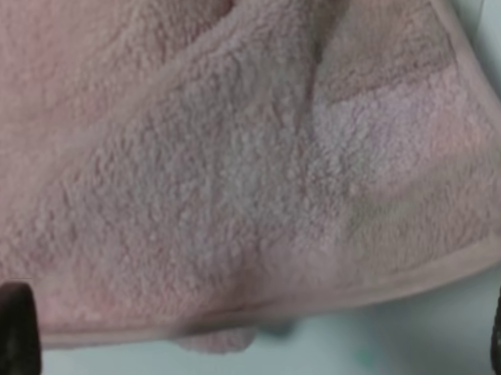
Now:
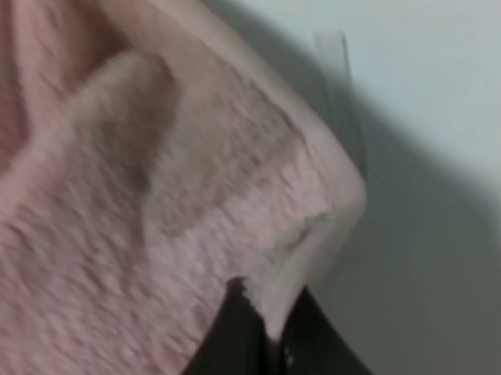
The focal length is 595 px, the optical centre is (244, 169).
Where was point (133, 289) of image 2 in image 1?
[297, 132]
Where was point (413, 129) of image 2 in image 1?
out of view
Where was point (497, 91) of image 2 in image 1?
out of view
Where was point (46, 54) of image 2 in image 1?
out of view
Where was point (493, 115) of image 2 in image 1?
out of view
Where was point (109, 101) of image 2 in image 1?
out of view
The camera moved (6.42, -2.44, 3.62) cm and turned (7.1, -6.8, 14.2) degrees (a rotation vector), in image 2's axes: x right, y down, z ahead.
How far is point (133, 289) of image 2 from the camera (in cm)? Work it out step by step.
In image 1: (297, 132)
Lens distortion: small
Without the rotation = (297, 132) rotated by (-7.1, 6.8, -14.2) degrees = (367, 184)
Shift in x = 367 - 133 = 234 px
Pixels from centre = 367 - 244 = 123 px
Depth = (focal length × move right - pixels from centre × move ahead) / shift = (595 × 6.42 - 123 × 3.62) / 234 = (3819.9 - 445.26) / 234 = 3374.64 / 234 = 14.4 cm
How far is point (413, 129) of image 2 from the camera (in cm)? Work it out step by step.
In image 1: out of view, so can't triangulate
Depth by eye ≈ 16.2 cm
